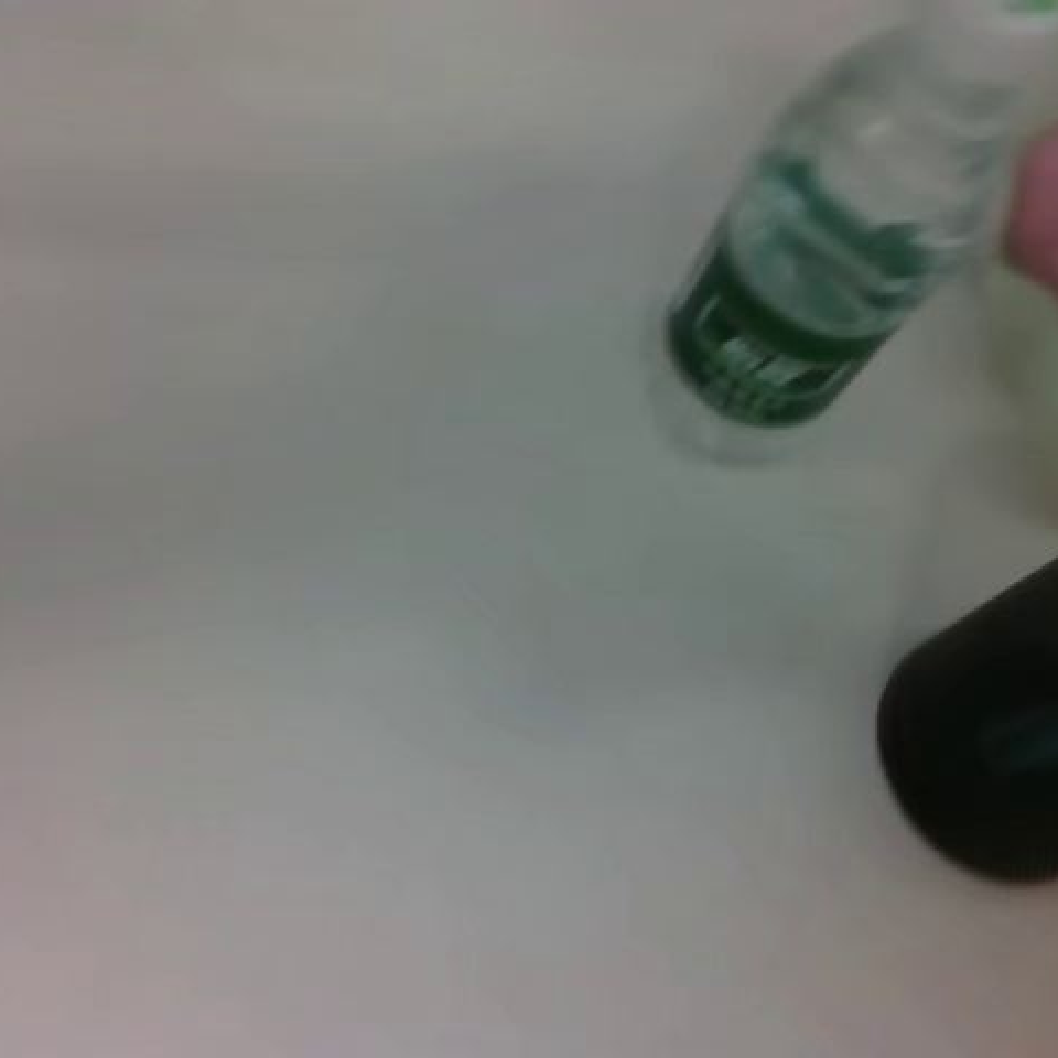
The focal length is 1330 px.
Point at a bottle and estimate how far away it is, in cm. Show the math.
Position in the image: (807, 287)
Edges: (763, 142), (960, 263)
Span in pixels = √((960 - 763)² + (263 - 142)²) = 231 px
Real span ≈ 6.0 cm
Distance from the camera = focal length × real span / span in pixels = 1330 × 6.0 / 231 = 34.5 cm
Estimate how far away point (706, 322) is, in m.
0.38
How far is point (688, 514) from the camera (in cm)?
41.3
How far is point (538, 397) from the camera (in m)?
0.42
